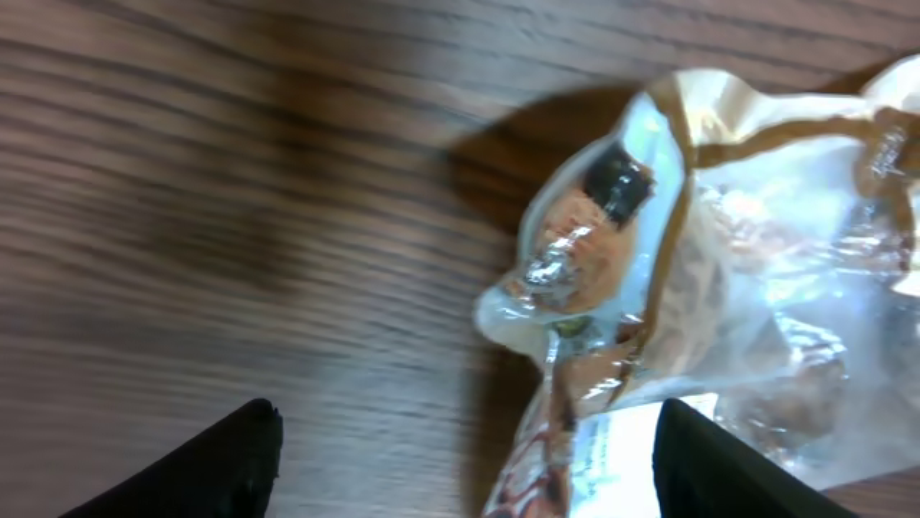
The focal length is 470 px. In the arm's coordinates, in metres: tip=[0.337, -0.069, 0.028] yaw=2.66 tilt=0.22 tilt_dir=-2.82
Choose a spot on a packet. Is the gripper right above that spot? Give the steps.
Packet: pixel (710, 285)
Going straight down, the gripper lands at: (438, 341)
Error right in the picture: about 0.063 m
Error up in the picture: about 0.023 m
Picture right, in the arm's axes = (cos(yaw), sin(yaw)) = (cos(2.66), sin(2.66)) = (-0.886, 0.463)
Picture up, in the arm's axes = (-sin(yaw), cos(yaw)) = (-0.463, -0.886)
Move = error right * picture right + error up * picture up = 0.063 * (-0.886, 0.463) + 0.023 * (-0.463, -0.886) = (-0.066, 0.009) m
Goal = tip + move = (0.337, -0.069) + (-0.066, 0.009) = (0.271, -0.060) m
Length of the move = sqrt((-0.066)^2 + 0.009^2) = 0.067 m
Lined up (within 0.02 m)? 0.067 >= 0.02, so no
